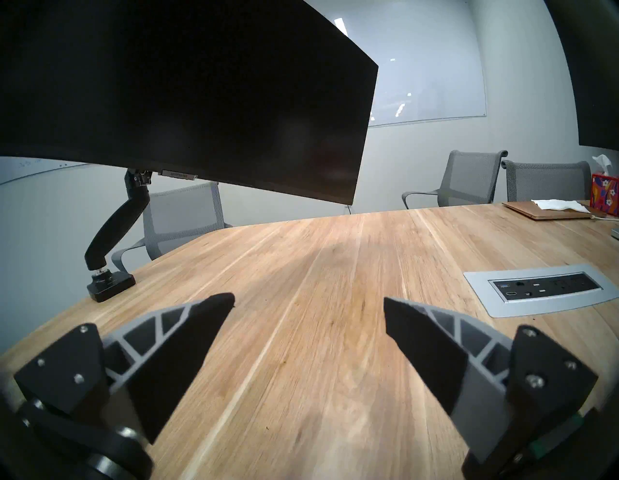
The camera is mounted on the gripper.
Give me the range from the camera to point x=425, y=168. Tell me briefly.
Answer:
Roughly 2.257 m from the viewpoint.
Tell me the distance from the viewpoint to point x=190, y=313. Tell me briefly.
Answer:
Close to 0.081 m.
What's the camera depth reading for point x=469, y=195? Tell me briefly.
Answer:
Approximately 1.207 m.
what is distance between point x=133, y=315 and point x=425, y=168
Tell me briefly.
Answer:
Roughly 2.541 m.
